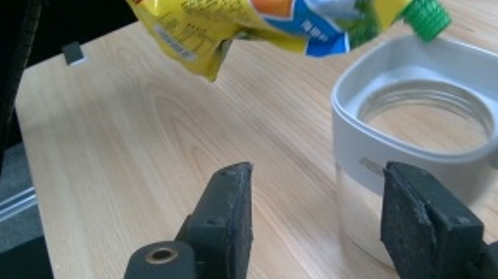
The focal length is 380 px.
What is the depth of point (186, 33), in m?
0.232
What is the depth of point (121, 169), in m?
0.306
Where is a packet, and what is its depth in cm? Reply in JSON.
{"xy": [312, 9], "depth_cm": 19.4}
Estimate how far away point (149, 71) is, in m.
0.397
